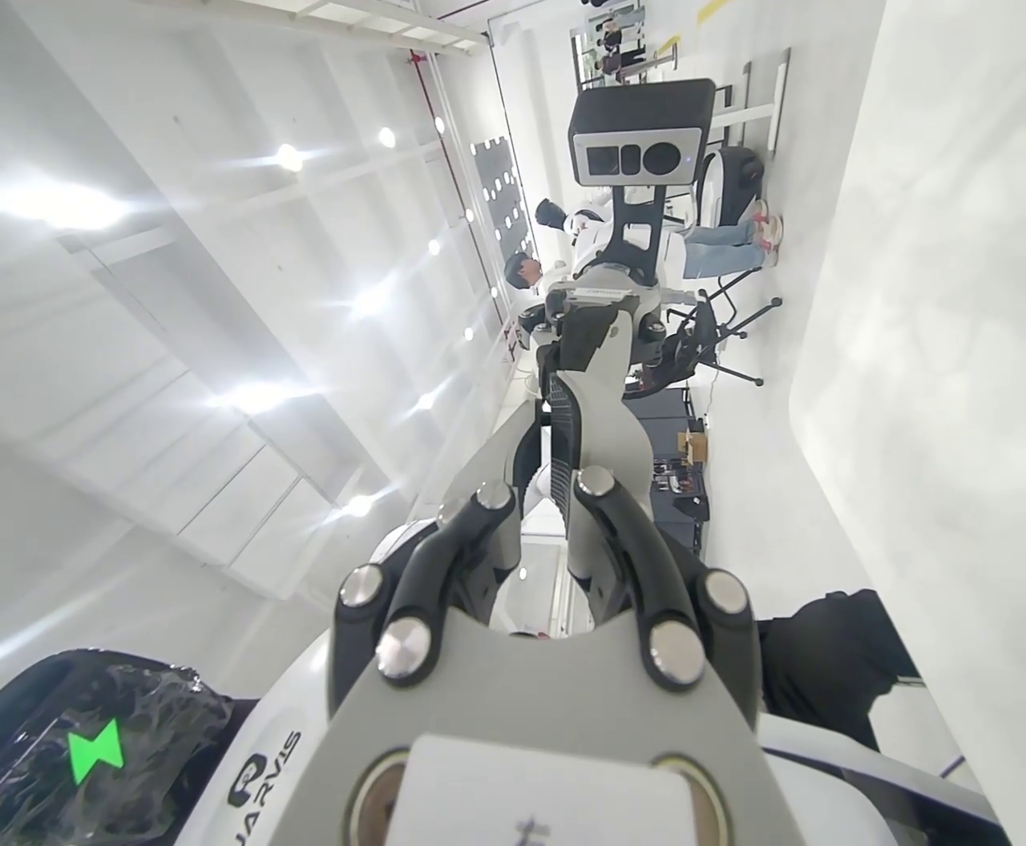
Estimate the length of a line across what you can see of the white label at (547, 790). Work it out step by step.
Actual size: about 3.7 cm
Opposite edges: (400, 790), (688, 790)
Apparent size = 688 - 400 = 288 px
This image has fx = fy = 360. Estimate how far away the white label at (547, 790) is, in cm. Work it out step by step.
Distance = focal length * actual size / apparent size = 360 * 3.7 / 288 = 4.6 cm
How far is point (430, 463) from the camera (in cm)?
527.3
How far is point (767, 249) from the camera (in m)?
2.208
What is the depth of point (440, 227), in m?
5.622
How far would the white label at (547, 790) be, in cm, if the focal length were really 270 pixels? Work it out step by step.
Distance = focal length * actual size / apparent size = 270 * 3.7 / 288 = 3.5 cm
